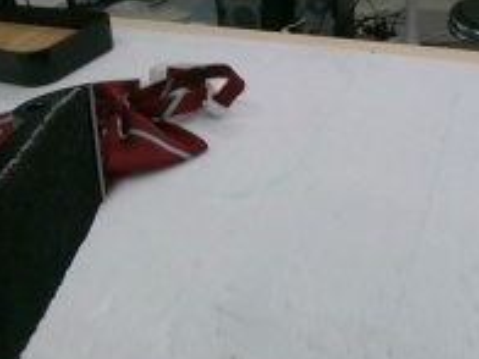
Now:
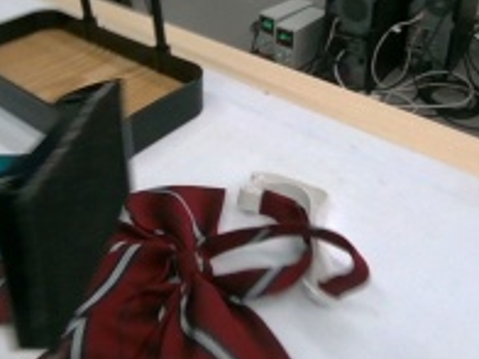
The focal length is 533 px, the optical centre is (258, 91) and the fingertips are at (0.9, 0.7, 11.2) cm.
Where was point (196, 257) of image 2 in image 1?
[124, 102]
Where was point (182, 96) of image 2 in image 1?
[95, 32]
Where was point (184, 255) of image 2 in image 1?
[115, 103]
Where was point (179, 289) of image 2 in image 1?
[115, 120]
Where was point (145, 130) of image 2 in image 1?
[70, 57]
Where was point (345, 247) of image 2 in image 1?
[226, 73]
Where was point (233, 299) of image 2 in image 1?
[154, 118]
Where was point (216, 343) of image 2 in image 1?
[146, 132]
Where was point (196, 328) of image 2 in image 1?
[131, 128]
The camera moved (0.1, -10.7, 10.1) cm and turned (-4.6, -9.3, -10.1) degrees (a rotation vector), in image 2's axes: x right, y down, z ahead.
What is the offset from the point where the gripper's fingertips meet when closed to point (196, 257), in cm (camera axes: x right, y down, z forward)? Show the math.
In image 1: (124, 102)
Lens distortion: small
Corrected for the turn = (124, 102) rotated by (4.6, 9.3, 10.1) degrees = (216, 44)
Parallax in y = 44 - 257 = -213 px
Pixels from centre = 44 - 91 = -47 px
Depth = (focal length * move down - pixels from centre * move ahead) / parallax = (533 * (-10.7) - (-47) * 10.1) / (-213) = (-5703.1 - (-474.7)) / (-213) = -5228.4 / (-213) = 24.5 cm
Right of the camera = (x - centre x) * depth / focal length = (196 - 258) * 24.5 / 533 = -2.8 cm
Down from the camera = (y - centre y) * depth / focal length = (257 - 91) * 24.5 / 533 = 7.6 cm
From the fingertips = (right, down, depth) - fingertips = (-2.8, 7.6, 24.5) - (0.9, 0.7, 11.2) = (-3.7, 6.9, 13.3) cm
Between the fingers? no
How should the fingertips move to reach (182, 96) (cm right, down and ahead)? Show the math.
In image 1: (95, 32)
Lens distortion: small
Corrected for the turn = (95, 32) rotated by (4.6, 9.3, 10.1) degrees = (200, -29)
Parallax in y = -29 - 96 = -125 px
Pixels from centre = -29 - 91 = -120 px
Depth = (focal length * move down - pixels from centre * move ahead) / parallax = (533 * (-10.7) - (-120) * 10.1) / (-125) = (-5703.1 - (-1212)) / (-125) = -4491.1 / (-125) = 35.9 cm
Right of the camera = (x - centre x) * depth / focal length = (182 - 258) * 35.9 / 533 = -5.1 cm
Down from the camera = (y - centre y) * depth / focal length = (96 - 91) * 35.9 / 533 = 0.3 cm
From the fingertips = (right, down, depth) - fingertips = (-5.1, 0.3, 35.9) - (0.9, 0.7, 11.2) = (-6.0, -0.4, 24.7) cm
Between the fingers? no
